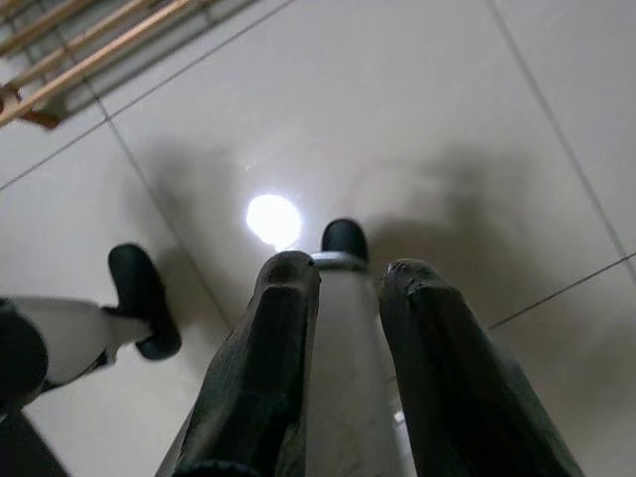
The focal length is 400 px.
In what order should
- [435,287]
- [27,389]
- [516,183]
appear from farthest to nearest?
[516,183]
[27,389]
[435,287]

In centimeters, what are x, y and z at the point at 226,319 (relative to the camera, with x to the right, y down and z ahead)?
(-14.6, 13.7, 63.8)

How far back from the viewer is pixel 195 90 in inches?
24.00

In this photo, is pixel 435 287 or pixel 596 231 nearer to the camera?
pixel 435 287

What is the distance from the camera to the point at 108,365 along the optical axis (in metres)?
0.468

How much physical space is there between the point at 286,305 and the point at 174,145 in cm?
60.9

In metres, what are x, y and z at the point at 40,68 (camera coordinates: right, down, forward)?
(-0.388, -0.231, 0.560)

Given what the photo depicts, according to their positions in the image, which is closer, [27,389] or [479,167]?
[27,389]

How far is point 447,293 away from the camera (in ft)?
0.247

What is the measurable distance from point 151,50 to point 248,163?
22.4cm

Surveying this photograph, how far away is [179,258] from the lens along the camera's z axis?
63.6 cm

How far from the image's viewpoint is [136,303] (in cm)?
59.7

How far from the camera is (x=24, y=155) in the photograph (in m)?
0.635

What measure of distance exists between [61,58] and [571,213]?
2.530ft

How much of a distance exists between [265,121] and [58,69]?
314 mm

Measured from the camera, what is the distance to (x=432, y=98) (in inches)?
22.88

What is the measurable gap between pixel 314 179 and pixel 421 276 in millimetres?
535

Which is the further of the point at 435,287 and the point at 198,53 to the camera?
the point at 198,53

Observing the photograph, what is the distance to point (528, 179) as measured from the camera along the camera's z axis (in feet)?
1.912

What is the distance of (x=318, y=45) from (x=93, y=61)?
12.53 inches

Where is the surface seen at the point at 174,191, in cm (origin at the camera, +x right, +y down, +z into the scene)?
(-22.4, -6.6, 62.8)

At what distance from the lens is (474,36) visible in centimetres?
56.9

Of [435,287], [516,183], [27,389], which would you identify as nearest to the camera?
[435,287]
